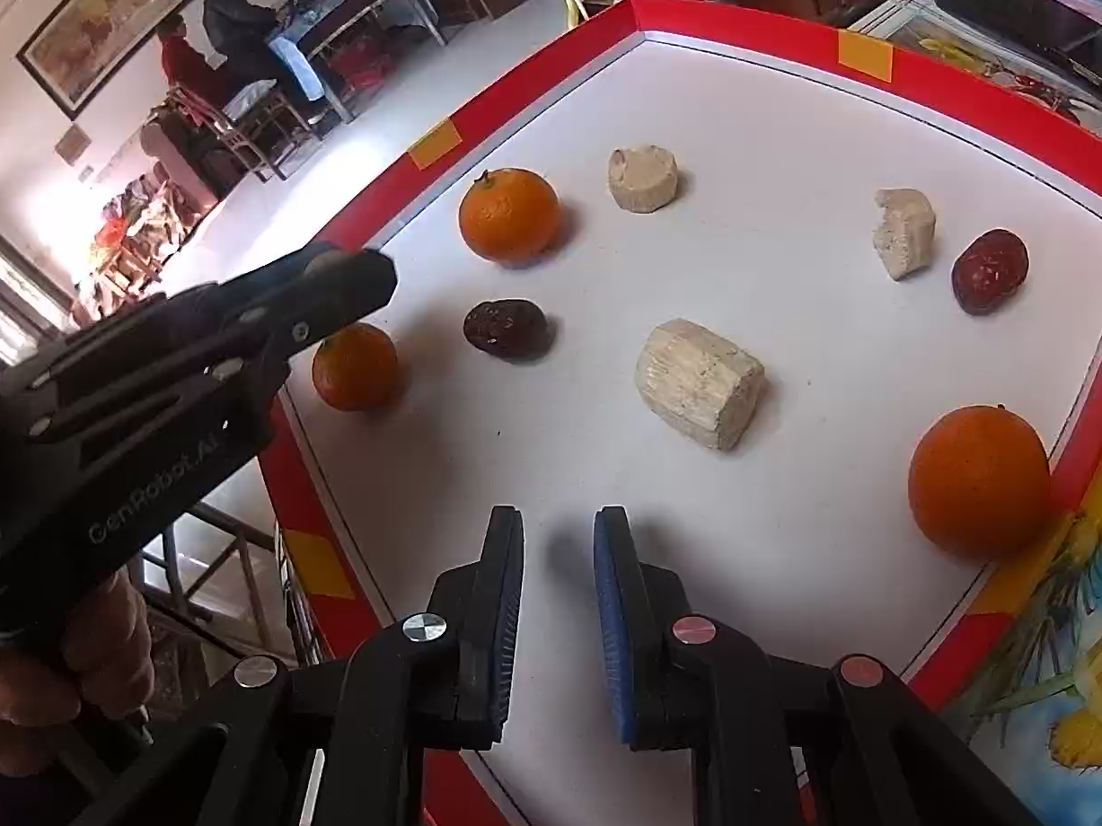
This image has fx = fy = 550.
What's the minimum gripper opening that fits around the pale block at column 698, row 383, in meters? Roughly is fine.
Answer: 0.03 m
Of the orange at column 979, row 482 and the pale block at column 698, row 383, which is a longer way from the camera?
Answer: The pale block
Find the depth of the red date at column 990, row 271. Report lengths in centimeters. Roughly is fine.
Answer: 11 cm
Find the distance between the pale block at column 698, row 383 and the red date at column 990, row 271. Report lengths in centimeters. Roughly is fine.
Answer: 9 cm
